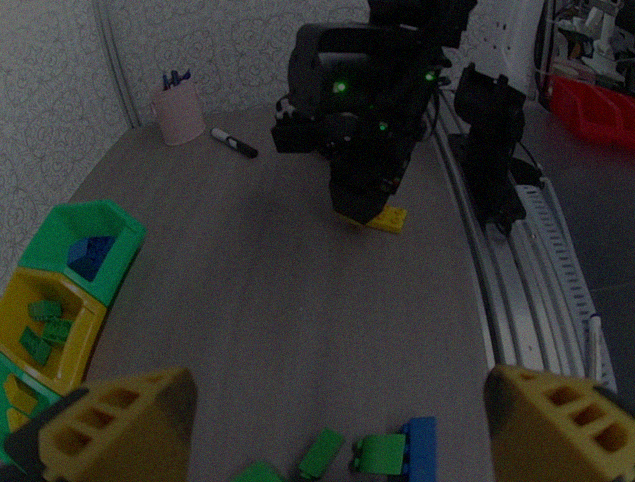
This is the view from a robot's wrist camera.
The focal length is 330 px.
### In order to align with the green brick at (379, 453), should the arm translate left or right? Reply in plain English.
I'd say right.

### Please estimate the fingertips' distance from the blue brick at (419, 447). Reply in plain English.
15.1 cm in a straight line.

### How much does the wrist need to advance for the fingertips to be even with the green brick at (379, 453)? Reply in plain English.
Around 3.8 cm to go.

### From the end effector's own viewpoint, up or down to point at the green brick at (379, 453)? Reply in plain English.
It has to go down to point at the green brick at (379, 453).

